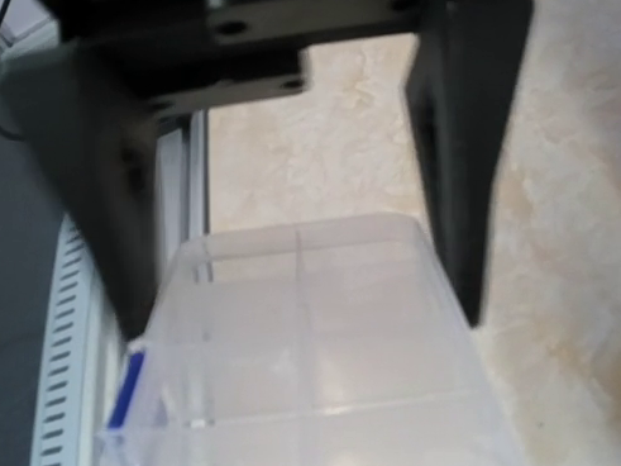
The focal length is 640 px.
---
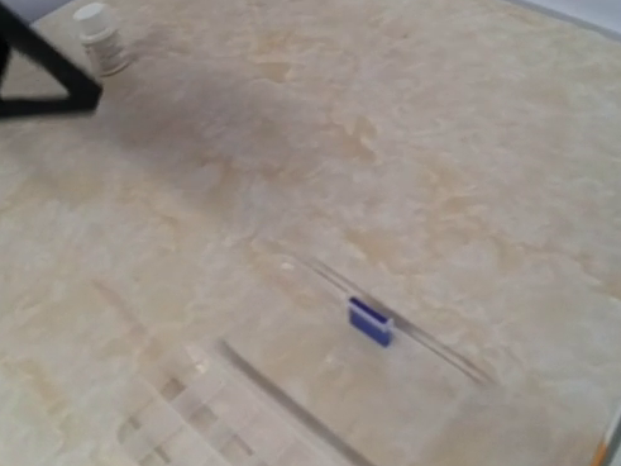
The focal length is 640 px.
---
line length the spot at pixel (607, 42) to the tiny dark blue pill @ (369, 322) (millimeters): 312
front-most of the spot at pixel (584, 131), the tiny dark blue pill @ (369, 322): tiny dark blue pill @ (369, 322)
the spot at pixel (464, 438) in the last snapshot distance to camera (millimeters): 285
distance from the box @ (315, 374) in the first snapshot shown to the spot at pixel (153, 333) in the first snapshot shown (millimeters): 37
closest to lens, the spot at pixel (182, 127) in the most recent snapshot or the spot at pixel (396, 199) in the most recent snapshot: spot at pixel (396, 199) in the most recent snapshot
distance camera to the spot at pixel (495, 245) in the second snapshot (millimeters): 355
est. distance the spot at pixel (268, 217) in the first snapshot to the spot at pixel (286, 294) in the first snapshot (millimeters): 245
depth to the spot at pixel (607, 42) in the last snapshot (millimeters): 464
